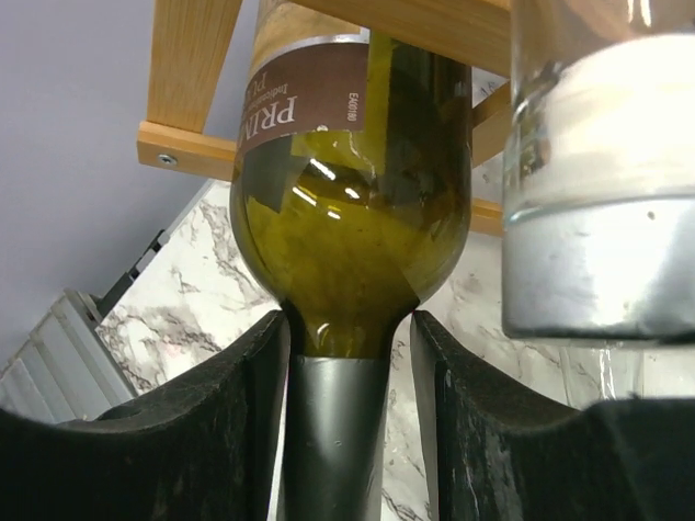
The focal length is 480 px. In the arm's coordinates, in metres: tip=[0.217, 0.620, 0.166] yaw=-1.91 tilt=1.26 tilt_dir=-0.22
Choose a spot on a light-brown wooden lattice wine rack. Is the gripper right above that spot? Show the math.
Light-brown wooden lattice wine rack: pixel (454, 24)
Spot straight below the gripper: (352, 321)
Offset right in the picture ≈ 0.047 m
Offset up in the picture ≈ 0.050 m
Picture right, in the arm's axes = (cos(yaw), sin(yaw)) = (cos(-1.91), sin(-1.91)) = (-0.333, -0.943)
Picture up, in the arm's axes = (-sin(yaw), cos(yaw)) = (0.943, -0.333)
Move = offset right × picture right + offset up × picture up = 0.047 × (-0.333, -0.943) + 0.050 × (0.943, -0.333) = (0.031, -0.061) m
Goal = tip + move = (0.217, 0.620) + (0.031, -0.061) = (0.248, 0.559) m
Distance to move = √(0.031² + (-0.061)²) = 0.068 m
Lined up (within 0.02 m)? 0.068 ≥ 0.02, so no
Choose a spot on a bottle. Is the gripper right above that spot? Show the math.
Bottle: pixel (351, 197)
Spot straight below the gripper: (352, 321)
Offset right in the picture ≈ 0.018 m
Offset up in the picture ≈ 0.018 m
Picture right, in the arm's axes = (cos(yaw), sin(yaw)) = (cos(-1.91), sin(-1.91)) = (-0.333, -0.943)
Picture up, in the arm's axes = (-sin(yaw), cos(yaw)) = (0.943, -0.333)
Move = offset right × picture right + offset up × picture up = 0.018 × (-0.333, -0.943) + 0.018 × (0.943, -0.333) = (0.011, -0.023) m
Goal = tip + move = (0.217, 0.620) + (0.011, -0.023) = (0.228, 0.597) m
Distance to move = √(0.011² + (-0.023)²) = 0.025 m
Lined up (within 0.02 m)? 0.025 ≥ 0.02, so no
